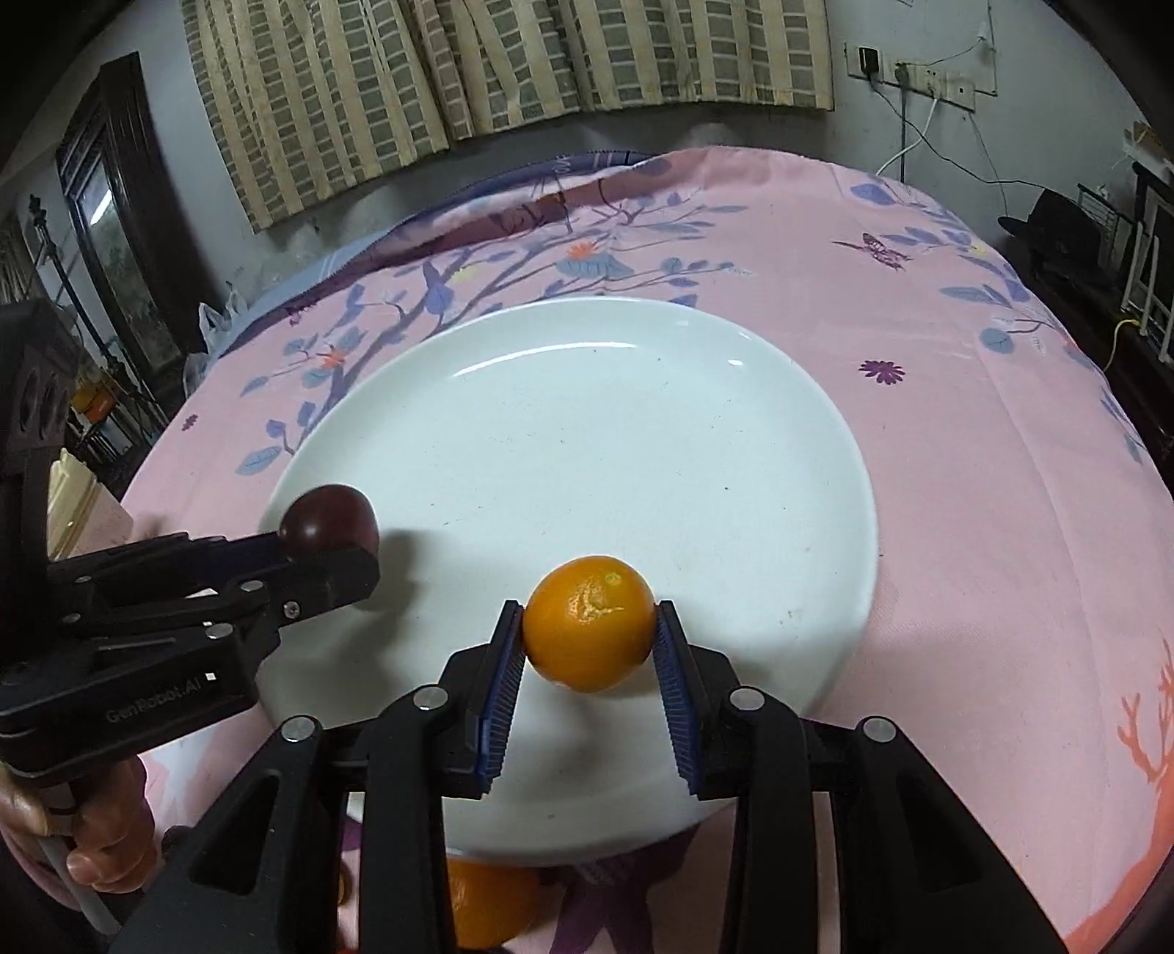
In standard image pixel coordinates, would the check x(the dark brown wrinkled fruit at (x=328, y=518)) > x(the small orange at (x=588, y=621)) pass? no
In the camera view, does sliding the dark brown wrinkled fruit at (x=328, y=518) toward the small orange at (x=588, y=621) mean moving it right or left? right
